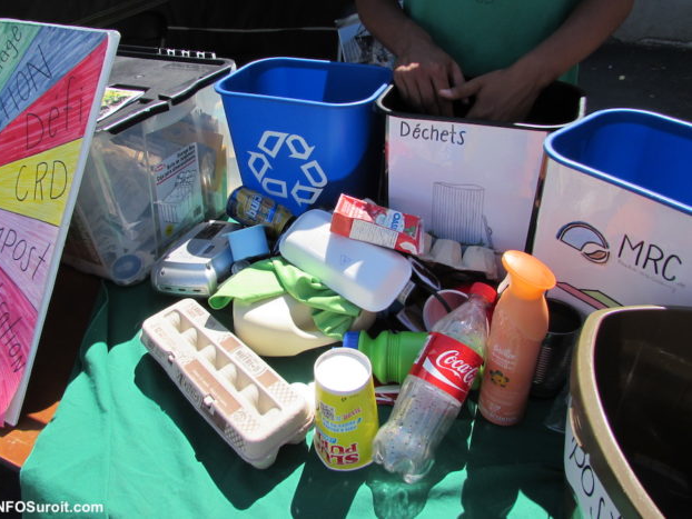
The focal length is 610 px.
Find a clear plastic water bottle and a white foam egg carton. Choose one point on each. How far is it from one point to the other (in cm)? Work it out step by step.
Clear plastic water bottle: at (435, 388), depth ≈ 67.4 cm
White foam egg carton: at (229, 382), depth ≈ 74.3 cm
Difference in the image plane ≈ 23.5 cm
Depth difference = 74.3 − 67.4 = 6.9 cm
Total distance = √(difference in the image plane² + depth difference²) = √(23.5² + 6.9²) = 24.5 cm
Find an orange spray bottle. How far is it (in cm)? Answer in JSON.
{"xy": [514, 339], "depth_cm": 65.1}
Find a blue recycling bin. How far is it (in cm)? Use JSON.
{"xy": [307, 129], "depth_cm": 86.3}
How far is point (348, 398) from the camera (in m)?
0.64
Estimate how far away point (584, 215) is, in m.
0.67
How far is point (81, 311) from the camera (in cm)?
98.1
